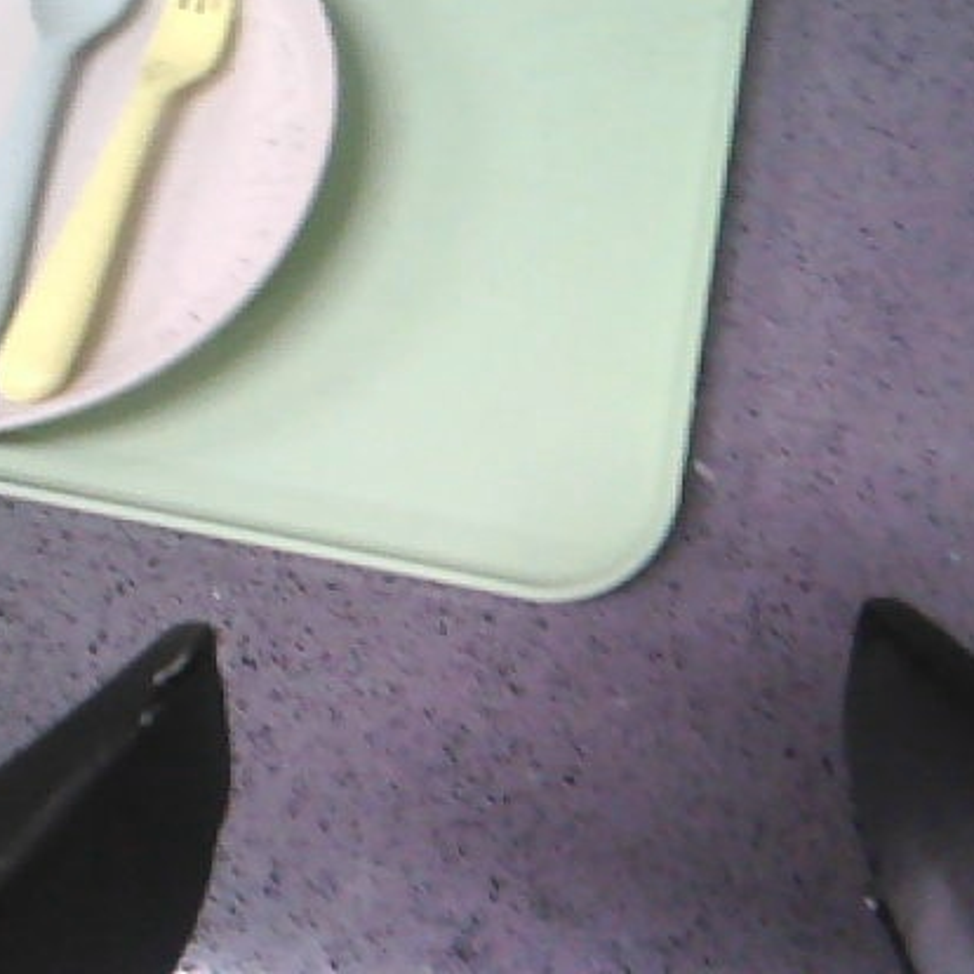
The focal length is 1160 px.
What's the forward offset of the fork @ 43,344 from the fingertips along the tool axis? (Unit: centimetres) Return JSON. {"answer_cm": 20.9}
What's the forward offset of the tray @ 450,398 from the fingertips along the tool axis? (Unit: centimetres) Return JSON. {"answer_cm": 21.1}
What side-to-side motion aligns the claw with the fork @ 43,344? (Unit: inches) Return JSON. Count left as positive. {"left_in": 5.5}
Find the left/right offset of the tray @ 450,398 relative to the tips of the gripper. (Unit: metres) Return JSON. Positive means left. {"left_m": 0.027}
